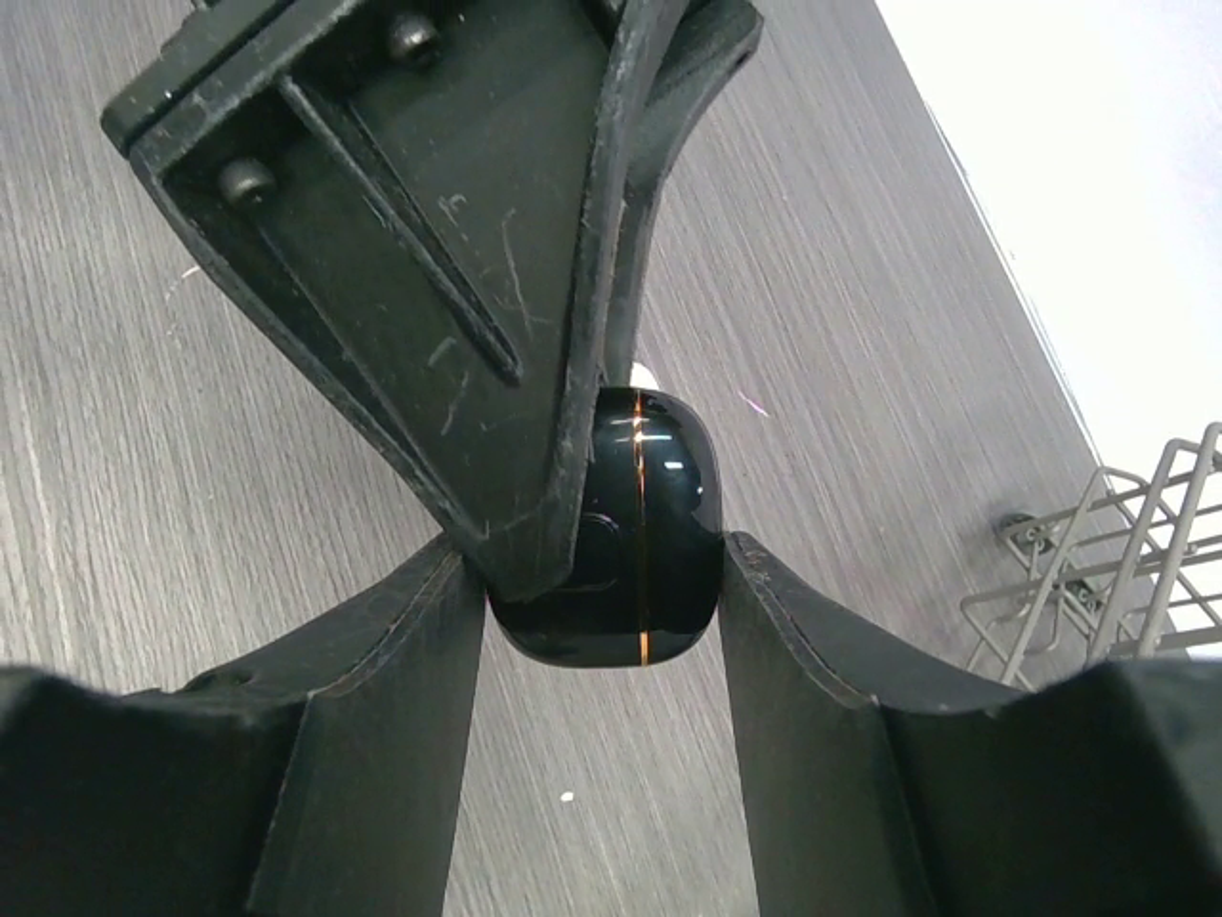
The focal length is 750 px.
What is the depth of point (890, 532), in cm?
46.0
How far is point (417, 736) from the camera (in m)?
0.092
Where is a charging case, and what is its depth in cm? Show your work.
Location: (640, 545)
Edges: (569, 667), (700, 423)
Span in the image = √((700 - 569)² + (667 - 423)²) = 277 px
True span ≈ 5.1 cm
Distance = focal length · true span / span in the image = 750 · 5.1 / 277 = 13.8 cm
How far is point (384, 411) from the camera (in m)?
0.112
